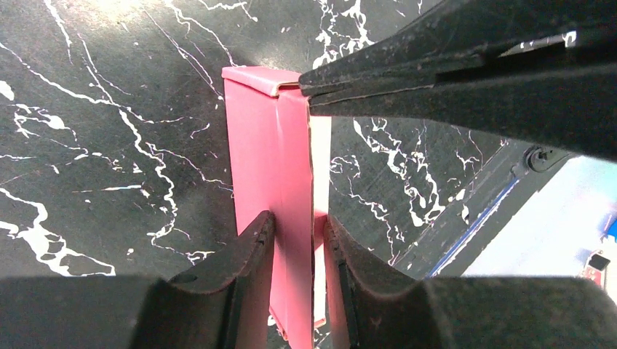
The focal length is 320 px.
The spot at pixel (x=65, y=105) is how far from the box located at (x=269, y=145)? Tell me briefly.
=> Somewhere around 10.4 cm.
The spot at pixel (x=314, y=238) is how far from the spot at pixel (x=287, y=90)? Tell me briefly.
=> Somewhere around 6.1 cm.
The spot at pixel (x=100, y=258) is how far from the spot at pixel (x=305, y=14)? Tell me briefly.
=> Somewhere around 18.7 cm.
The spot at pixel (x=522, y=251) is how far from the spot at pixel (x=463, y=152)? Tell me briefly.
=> Somewhere around 27.0 cm.
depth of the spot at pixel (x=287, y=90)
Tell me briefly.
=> About 11.0 cm from the camera.
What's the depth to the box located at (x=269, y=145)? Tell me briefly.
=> It's about 12.7 cm away.
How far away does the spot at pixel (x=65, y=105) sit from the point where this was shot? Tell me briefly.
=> Maybe 14.8 cm.
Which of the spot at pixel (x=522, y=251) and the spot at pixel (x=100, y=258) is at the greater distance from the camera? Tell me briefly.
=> The spot at pixel (x=522, y=251) is further.
